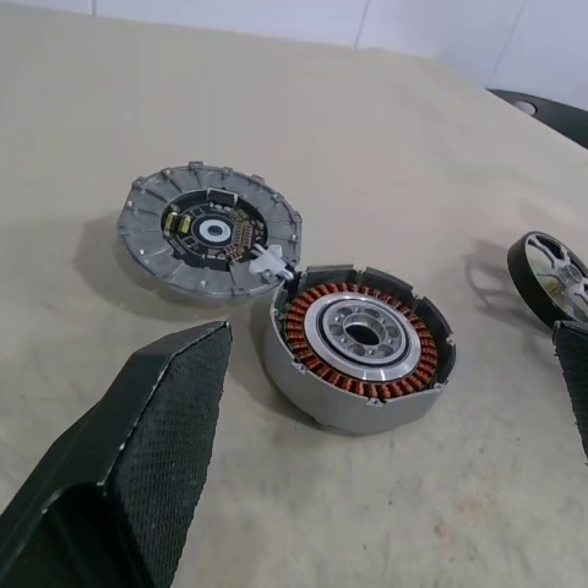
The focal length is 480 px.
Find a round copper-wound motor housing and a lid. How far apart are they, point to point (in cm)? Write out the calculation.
Round copper-wound motor housing: pixel (360, 349), depth ~ 20.5 cm
Lid: pixel (208, 229), depth ~ 22.4 cm
Offset in the image plane ~ 8.9 cm
Depth offset = 22.4 - 20.5 = 1.9 cm
Straight-line distance = sqrt(offset in the image plane**2 + depth offset**2) = sqrt(8.9**2 + 1.9**2) = 9.1 cm
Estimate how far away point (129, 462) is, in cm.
6.0
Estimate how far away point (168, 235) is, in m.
0.21
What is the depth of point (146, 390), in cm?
6.8
